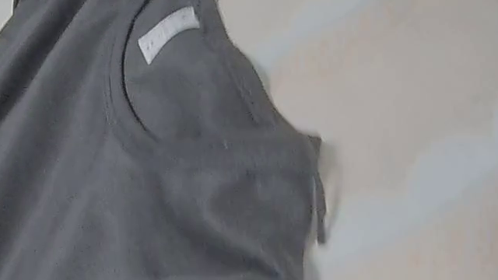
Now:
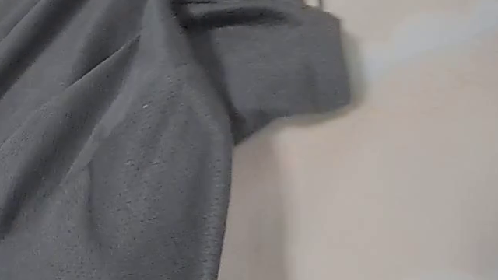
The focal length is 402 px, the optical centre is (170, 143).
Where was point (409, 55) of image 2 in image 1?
[304, 33]
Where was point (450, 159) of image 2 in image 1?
[346, 102]
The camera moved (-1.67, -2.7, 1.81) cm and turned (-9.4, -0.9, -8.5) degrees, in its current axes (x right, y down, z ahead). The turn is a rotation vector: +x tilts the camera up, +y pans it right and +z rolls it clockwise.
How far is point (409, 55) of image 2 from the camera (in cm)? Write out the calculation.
Same point in image 1: (304, 33)
Lens distortion: too large to triangulate
Depth by eye ≈ 11.3 cm
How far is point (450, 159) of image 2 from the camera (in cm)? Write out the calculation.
Same point in image 1: (346, 102)
Lens distortion: too large to triangulate
Depth by eye ≈ 9.3 cm
